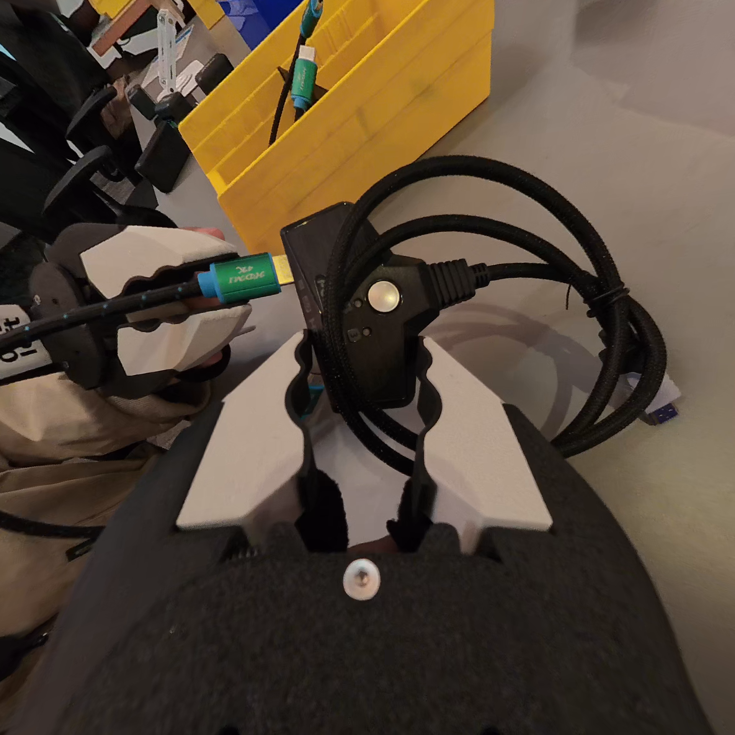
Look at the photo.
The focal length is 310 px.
> Of the point at (238, 164) and the point at (559, 167), which one is farther from the camera? Answer in a sentence.
My answer is the point at (238, 164).
> Seen from the camera, which is farther off, the yellow bin @ (358, 119) or the black HDMI switch @ (369, 318)? Answer in a sentence.
The more distant is the yellow bin.
> between the point at (714, 111) and the green HDMI plug @ (246, 278) which is further from camera
Answer in a sentence.
The point at (714, 111) sits farther back.
> Say how far the point at (559, 167) is from the point at (238, 164). Roughly is fine. Answer in a sentence.
It's about 37 centimeters.
> How far away from the viewer does the point at (92, 268) sit? Roughly is fine. Tell me briefly.
Close to 16 centimeters.
> Estimate the camera's range to the point at (230, 477). Roughly is fine. Tell me briefly.
About 7 centimeters.
> For my depth test, please say which of the point at (427, 703) and the point at (350, 298) is the farther object. Answer in a sentence.
The point at (350, 298) is further away.
